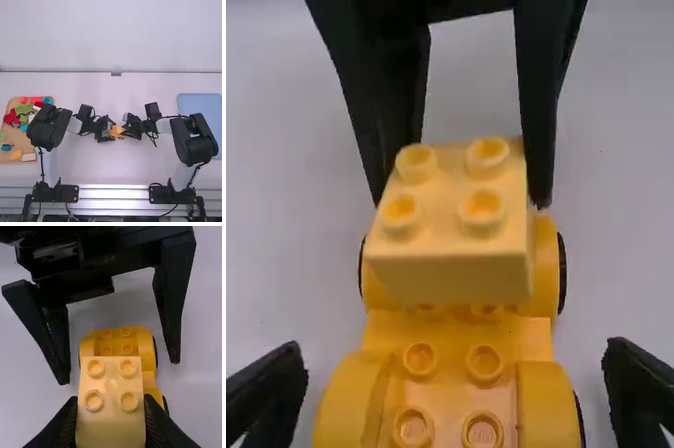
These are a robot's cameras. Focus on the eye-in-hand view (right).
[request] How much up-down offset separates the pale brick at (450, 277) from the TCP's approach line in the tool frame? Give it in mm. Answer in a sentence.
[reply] I'd say 26mm up.
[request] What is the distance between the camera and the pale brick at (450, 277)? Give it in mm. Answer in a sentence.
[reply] It's about 83mm away.
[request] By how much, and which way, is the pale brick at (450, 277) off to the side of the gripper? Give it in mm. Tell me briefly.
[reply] Looks like 1mm to the left.
